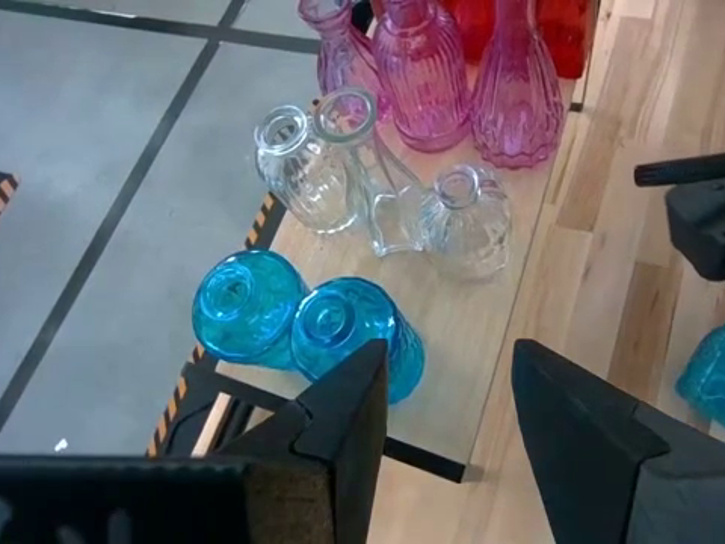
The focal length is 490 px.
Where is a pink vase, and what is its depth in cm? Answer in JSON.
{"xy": [518, 105], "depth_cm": 33.8}
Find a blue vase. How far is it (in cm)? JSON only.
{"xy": [346, 316], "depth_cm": 24.7}
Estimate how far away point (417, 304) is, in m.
0.348
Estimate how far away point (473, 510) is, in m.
0.425
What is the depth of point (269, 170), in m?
0.311
